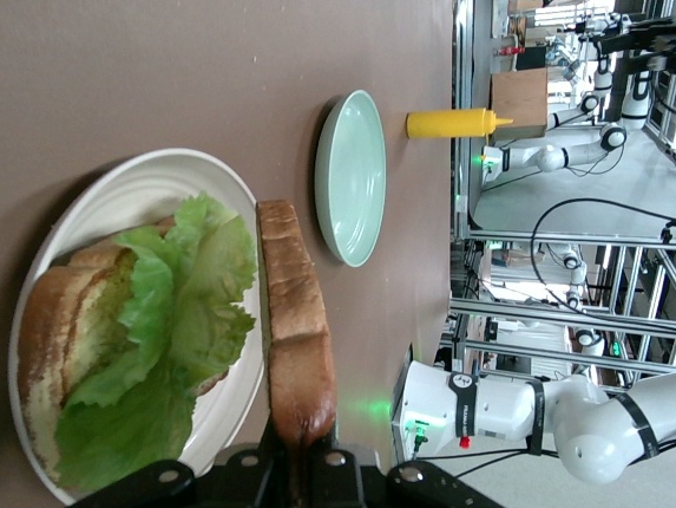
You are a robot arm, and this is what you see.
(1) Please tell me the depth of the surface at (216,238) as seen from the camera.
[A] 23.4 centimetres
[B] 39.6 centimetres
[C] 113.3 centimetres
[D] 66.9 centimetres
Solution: A
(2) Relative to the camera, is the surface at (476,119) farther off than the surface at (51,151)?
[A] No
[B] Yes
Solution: B
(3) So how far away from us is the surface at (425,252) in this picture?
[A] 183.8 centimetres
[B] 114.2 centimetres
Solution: B
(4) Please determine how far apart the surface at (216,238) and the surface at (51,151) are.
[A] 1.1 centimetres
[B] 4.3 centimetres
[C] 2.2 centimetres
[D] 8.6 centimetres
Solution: D
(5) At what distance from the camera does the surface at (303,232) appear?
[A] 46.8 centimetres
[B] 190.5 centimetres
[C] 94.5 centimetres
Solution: A
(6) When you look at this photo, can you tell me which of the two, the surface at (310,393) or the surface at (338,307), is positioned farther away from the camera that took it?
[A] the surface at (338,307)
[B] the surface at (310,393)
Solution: A
